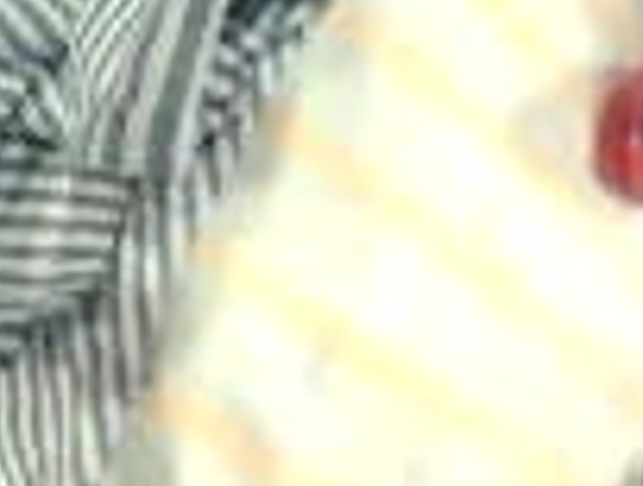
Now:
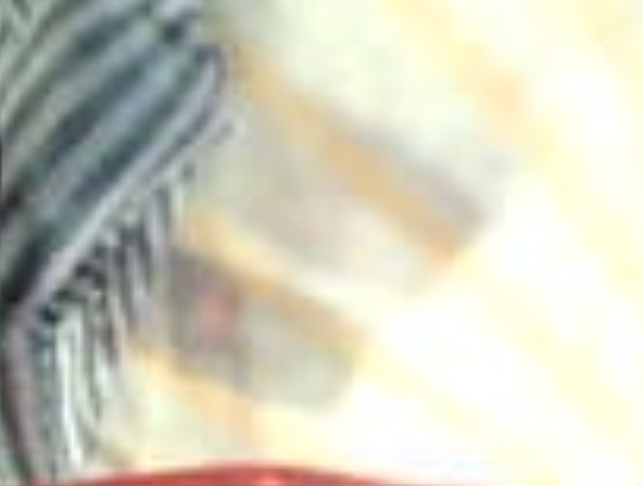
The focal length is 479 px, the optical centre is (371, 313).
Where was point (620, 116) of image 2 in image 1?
[597, 39]
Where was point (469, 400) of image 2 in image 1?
[548, 292]
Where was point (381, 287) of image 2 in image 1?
[446, 175]
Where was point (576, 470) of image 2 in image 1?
out of view
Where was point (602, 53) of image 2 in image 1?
out of view
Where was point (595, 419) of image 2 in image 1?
out of view
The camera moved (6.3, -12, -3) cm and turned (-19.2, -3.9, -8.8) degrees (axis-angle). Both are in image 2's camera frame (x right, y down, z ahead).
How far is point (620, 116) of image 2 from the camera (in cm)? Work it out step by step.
Same point in image 1: (597, 39)
Lens distortion: too large to triangulate
Estimated depth ≈ 20.4 cm
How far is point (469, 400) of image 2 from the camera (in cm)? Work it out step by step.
Same point in image 1: (548, 292)
Lens distortion: small
Corrected for the turn = (548, 292) rotated by (19.2, 3.9, 8.8) degrees = (614, 154)
Parallax in y = 154 - 400 = -246 px
Pixels from centre = 154 - 313 = -159 px
Depth = (focal length × move down - pixels from centre × move ahead) / parallax = (479 × (-12) - (-159) × (-3)) / (-246) = (-5748 - 477) / (-246) = -6225 / (-246) = 25.3 cm
